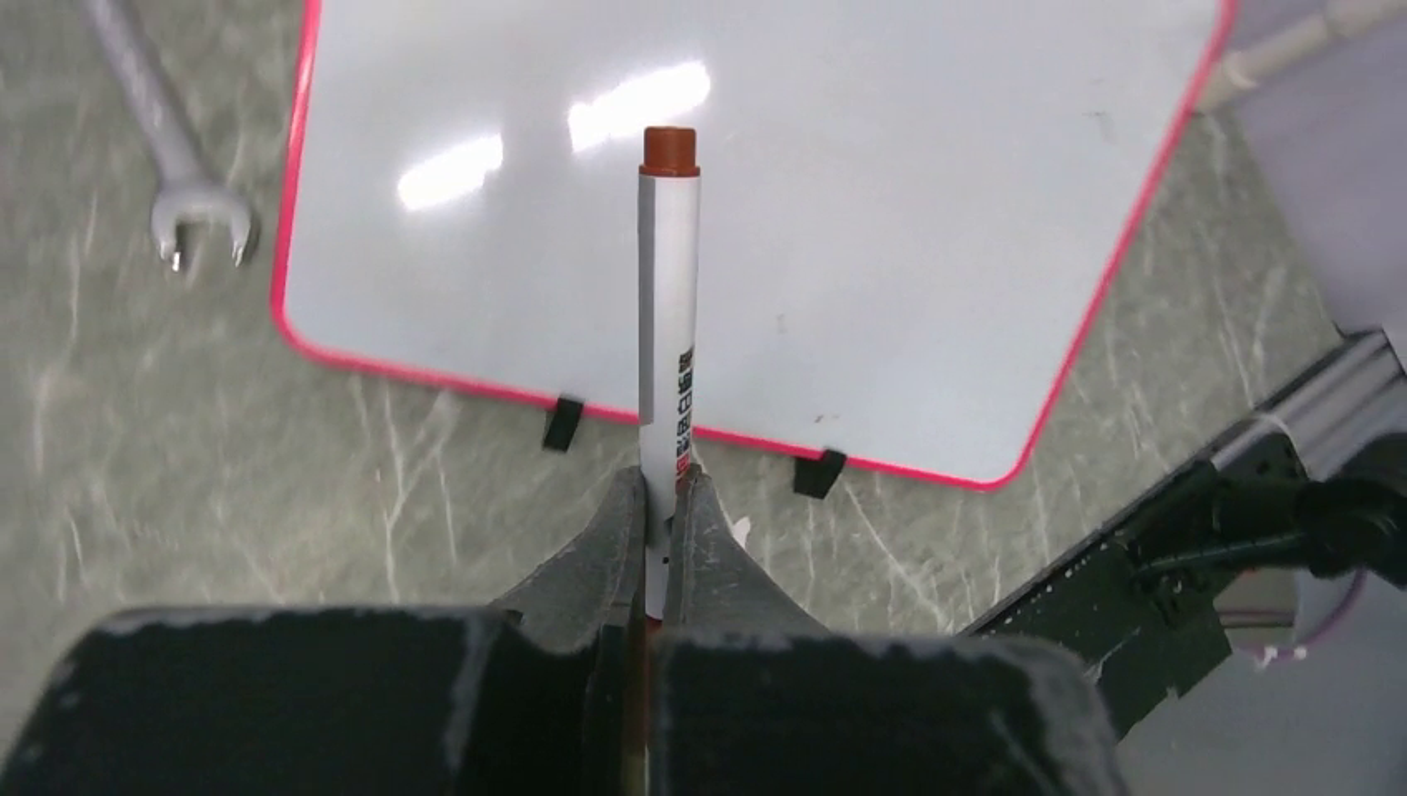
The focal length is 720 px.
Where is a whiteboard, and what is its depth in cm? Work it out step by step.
Position in the image: (934, 136)
Edges: (279, 243), (1125, 243)
Size in pixels = 1125 − 279 = 846 px
True size ≈ 43.3 cm
Depth = focal length × true size / size in pixels = 720 × 43.3 / 846 = 36.9 cm
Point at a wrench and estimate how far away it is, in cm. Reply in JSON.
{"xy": [193, 198], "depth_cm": 34.3}
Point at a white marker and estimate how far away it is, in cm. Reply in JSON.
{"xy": [671, 145], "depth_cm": 12.1}
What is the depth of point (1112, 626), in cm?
49.3
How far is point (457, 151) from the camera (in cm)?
31.2
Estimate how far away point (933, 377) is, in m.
0.406
